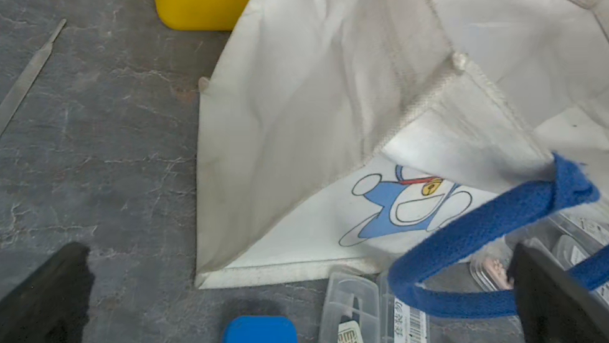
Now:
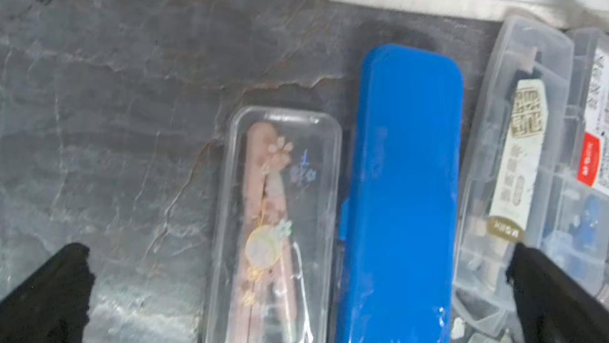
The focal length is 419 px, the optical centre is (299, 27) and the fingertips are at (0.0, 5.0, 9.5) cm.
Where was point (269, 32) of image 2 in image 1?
[154, 325]
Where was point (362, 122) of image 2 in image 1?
out of view
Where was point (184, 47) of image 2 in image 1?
out of view
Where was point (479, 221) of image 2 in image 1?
out of view
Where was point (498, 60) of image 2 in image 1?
[326, 310]
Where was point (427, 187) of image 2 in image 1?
out of view
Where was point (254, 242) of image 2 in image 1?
out of view
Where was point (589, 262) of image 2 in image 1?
out of view
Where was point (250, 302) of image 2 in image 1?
out of view
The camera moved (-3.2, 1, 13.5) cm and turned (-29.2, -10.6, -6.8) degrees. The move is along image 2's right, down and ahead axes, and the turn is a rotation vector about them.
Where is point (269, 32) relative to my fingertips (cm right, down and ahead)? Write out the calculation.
Match in image 1: (154, 325)
Lens distortion: small
Corrected for the turn = (154, 325) rotated by (29.2, 10.6, 6.8) degrees = (239, 56)
Parallax in x = 239 − 269 = -30 px
Pixels from centre = 239 − 299 = -60 px
Depth = (focal length × move right − pixels from centre × move ahead) / parallax = (419 × (-3.2) − (-60) × 13.5) / (-30) = (-1340.8 − (-810)) / (-30) = -530.8 / (-30) = 17.7 cm
Right of the camera = (x − centre x) × depth / focal length = (269 − 299) × 17.7 / 419 = -1.3 cm
Down from the camera = (y − centre y) × depth / focal length = (32 − 27) × 17.7 / 419 = 0.2 cm
From the fingertips = (right, down, depth) − fingertips = (-1.3, 0.2, 17.7) − (0.0, 5.0, 9.5) = (-1.3, -4.8, 8.2) cm
Would the fingertips close on that exact spot? no
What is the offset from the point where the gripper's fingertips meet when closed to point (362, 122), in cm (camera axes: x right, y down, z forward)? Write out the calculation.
Match in image 1: out of view, so can't triangulate
Depth by eye ≈ 17.5 cm
Right of the camera ≈ 2.6 cm
Down from the camera ≈ 3.7 cm
From the fingertips = (right, down, depth) − fingertips = (2.6, 3.7, 17.5) − (0.0, 5.0, 9.5) = (2.6, -1.3, 8.0) cm
Would the fingertips close on that exact spot? no
